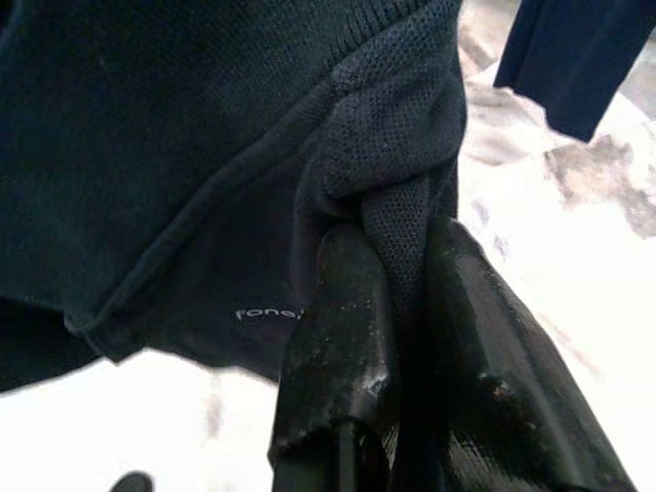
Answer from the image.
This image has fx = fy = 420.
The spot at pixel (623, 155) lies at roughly 1042 millimetres from the camera.
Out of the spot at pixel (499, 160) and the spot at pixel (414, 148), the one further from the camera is the spot at pixel (499, 160).
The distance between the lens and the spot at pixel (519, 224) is 927 millimetres.
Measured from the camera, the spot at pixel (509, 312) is 61 millimetres away.
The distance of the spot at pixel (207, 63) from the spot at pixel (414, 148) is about 46 millimetres.
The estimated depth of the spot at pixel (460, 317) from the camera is 60 millimetres.
